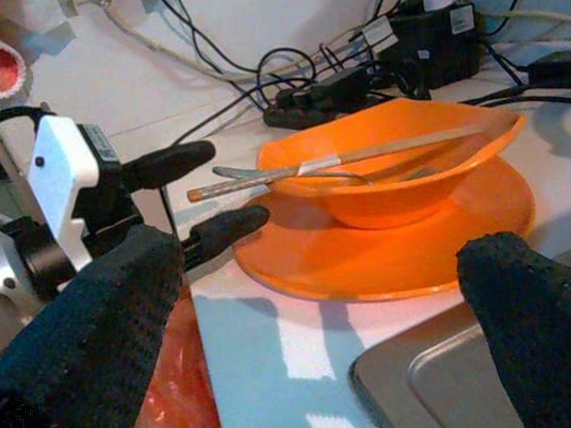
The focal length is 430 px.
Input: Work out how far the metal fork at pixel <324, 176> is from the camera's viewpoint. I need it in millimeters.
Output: 319 mm.
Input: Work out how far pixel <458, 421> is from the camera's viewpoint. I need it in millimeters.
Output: 170 mm.
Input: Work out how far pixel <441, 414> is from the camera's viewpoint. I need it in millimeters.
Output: 174 mm.
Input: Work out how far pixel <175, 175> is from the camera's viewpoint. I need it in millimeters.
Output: 310 mm.
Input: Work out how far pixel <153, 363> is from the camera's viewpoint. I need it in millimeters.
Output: 87 mm.
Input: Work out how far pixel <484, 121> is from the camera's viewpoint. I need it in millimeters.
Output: 303 mm.
